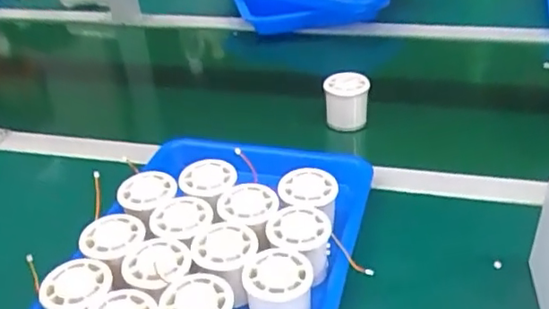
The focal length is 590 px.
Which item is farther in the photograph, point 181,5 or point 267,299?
point 181,5

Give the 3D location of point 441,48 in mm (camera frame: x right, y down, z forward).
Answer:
(273, -171, 960)

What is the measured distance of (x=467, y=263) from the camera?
21.02 inches

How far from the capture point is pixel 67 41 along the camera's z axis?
133.9cm

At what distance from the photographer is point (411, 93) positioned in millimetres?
795

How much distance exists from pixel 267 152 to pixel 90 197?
22.8 cm

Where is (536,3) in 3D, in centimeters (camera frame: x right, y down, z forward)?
(50.6, -29.2, 114.3)

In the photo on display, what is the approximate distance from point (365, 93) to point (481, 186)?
0.589 feet

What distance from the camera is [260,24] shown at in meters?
1.020

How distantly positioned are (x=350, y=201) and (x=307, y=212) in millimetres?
112

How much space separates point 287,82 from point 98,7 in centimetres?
43.9

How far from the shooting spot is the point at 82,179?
0.729 metres

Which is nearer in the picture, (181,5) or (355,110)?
(355,110)

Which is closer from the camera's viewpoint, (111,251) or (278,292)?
(278,292)

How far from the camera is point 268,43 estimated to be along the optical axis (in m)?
1.032

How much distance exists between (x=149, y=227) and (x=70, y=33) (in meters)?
0.915

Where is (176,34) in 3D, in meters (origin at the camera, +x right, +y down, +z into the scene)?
(-0.238, -0.292, 1.459)

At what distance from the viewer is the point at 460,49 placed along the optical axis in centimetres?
95.7

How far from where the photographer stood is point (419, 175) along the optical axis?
25.56 inches

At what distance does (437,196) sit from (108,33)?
84.1 cm

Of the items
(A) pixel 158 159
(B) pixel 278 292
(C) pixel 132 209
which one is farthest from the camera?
(A) pixel 158 159

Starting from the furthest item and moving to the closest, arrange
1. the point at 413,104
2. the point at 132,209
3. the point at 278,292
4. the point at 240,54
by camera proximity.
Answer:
the point at 240,54
the point at 413,104
the point at 132,209
the point at 278,292

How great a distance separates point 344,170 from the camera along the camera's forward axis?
64.4 centimetres
